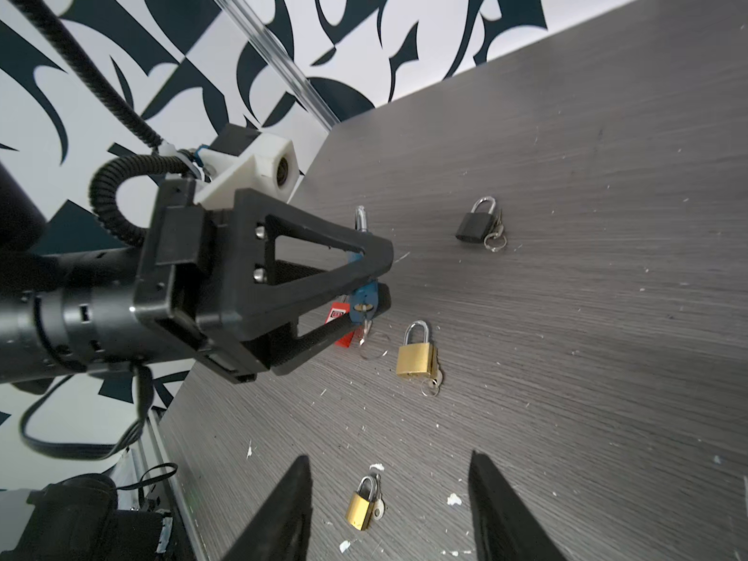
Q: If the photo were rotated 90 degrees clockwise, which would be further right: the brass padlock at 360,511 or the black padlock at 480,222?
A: the black padlock
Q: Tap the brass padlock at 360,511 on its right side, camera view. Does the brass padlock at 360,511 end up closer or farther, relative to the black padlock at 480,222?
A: farther
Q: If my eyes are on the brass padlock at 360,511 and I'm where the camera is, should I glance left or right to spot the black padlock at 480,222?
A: right
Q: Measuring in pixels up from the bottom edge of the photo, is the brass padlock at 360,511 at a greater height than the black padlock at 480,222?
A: no
